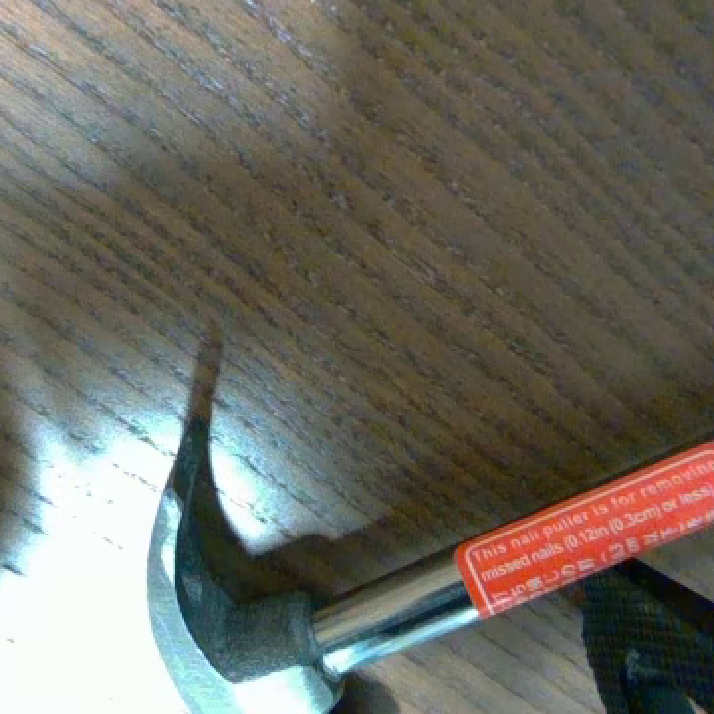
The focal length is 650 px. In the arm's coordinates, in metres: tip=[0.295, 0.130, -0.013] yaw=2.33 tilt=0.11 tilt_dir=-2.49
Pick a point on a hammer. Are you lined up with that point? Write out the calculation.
Hammer: at (260, 655)
Where the gripper would land: (266, 586)
Gap right in the picture ≈ 0.000 m
Gap up in the picture ≈ -0.003 m
Picture right, in the arm's axes = (cos(yaw), sin(yaw)) = (cos(2.33), sin(2.33)) = (-0.688, 0.725)
Picture up, in the arm's axes = (-sin(yaw), cos(yaw)) = (-0.725, -0.688)
Move = gap right · picture right + gap up · picture up = 0.000 · (-0.688, 0.725) + (-0.003) · (-0.725, -0.688) = (0.002, 0.002) m
Goal = tip + move = (0.295, 0.130) + (0.002, 0.002) = (0.297, 0.132) m
Distance to move = √(0.002² + 0.002²) = 0.003 m
Lined up (within 0.02 m)? 0.003 < 0.02, so yes
